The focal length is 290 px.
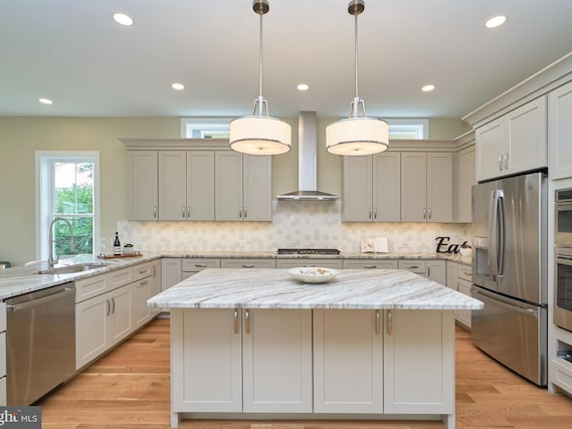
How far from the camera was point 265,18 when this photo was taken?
2152mm

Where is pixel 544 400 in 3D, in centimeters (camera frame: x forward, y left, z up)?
(207, -190, -137)

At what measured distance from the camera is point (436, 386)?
5.78 feet

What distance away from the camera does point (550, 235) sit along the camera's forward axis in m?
2.12

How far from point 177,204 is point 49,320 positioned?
221cm

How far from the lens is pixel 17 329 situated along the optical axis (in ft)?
6.15

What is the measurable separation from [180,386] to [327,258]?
2282mm

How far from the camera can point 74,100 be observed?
3.79 meters

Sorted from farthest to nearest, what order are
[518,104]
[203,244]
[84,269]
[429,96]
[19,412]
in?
[203,244], [429,96], [84,269], [518,104], [19,412]

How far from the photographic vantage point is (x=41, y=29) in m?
2.36

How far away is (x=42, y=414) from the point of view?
6.74ft

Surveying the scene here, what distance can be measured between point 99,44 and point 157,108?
1.46 metres

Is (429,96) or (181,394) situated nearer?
(181,394)

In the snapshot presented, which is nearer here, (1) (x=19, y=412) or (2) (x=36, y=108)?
(1) (x=19, y=412)

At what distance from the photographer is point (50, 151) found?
172 inches

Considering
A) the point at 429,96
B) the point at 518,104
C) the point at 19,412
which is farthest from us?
the point at 429,96

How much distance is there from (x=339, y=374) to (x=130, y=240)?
149 inches

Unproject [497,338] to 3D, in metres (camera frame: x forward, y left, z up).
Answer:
(2.58, -1.93, -1.13)

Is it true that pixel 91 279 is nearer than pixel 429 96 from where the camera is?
Yes

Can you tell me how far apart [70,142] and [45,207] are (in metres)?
1.05

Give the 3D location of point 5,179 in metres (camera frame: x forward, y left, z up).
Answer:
(4.36, 4.12, 0.52)

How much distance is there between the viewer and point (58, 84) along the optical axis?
3.33m

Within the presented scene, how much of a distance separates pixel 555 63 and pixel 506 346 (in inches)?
89.3
